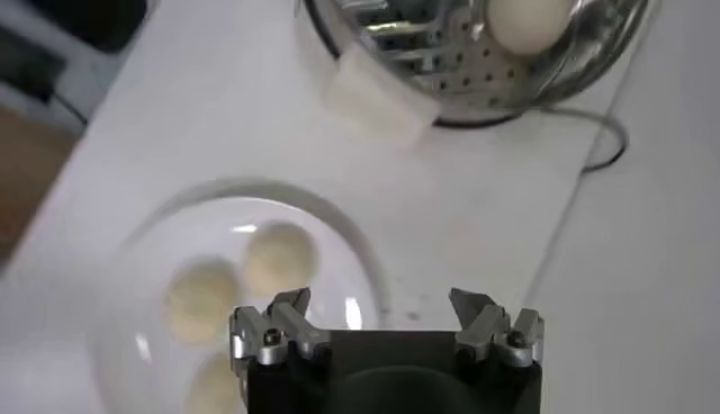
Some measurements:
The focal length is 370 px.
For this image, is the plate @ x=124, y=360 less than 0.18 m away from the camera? No
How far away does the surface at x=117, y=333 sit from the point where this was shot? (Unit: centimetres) About 40.2 cm
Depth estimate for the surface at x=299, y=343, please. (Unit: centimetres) About 14.9 cm
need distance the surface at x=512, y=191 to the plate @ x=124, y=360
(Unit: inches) About 20.3 in
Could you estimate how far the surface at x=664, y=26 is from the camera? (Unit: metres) About 0.515 m
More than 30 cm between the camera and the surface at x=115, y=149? Yes
